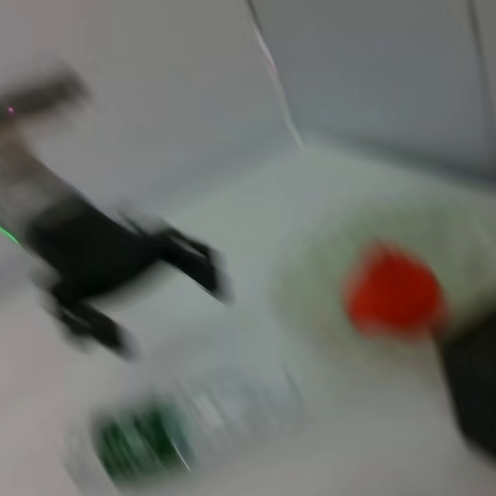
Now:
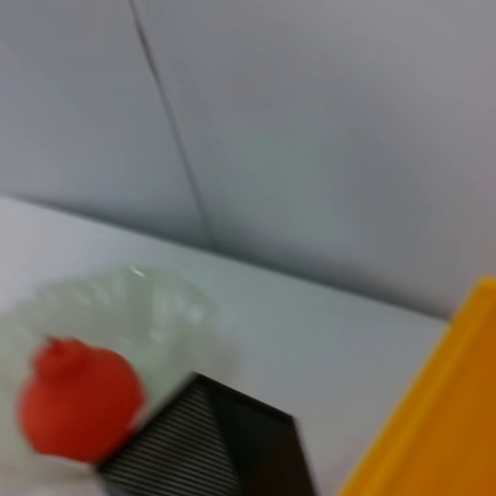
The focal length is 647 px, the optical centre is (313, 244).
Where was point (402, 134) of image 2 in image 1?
out of view
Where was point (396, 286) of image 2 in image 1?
out of view
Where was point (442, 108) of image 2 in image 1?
out of view
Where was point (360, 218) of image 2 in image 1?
out of view
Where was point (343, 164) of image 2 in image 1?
out of view
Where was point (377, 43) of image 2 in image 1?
out of view
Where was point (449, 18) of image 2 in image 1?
out of view
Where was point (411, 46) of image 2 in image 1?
out of view
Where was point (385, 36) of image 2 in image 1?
out of view
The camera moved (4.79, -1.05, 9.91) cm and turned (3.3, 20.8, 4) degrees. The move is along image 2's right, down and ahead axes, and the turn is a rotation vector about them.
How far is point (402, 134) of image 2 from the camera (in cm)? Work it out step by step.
In image 1: out of view, so can't triangulate
Depth by eye ≈ 45.5 cm
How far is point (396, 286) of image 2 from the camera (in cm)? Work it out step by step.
In image 1: out of view, so can't triangulate
Depth by eye ≈ 54.7 cm
